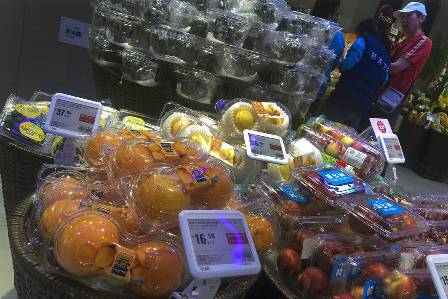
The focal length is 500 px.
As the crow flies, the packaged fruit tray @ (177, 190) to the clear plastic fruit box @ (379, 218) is 394 mm.
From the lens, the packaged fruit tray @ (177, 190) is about 791 mm away.
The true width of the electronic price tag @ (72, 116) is 104 mm.
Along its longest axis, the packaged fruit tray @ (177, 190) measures 176 mm.
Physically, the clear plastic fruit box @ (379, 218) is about 170 mm in length.
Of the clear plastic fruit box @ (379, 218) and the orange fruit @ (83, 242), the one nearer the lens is the orange fruit.
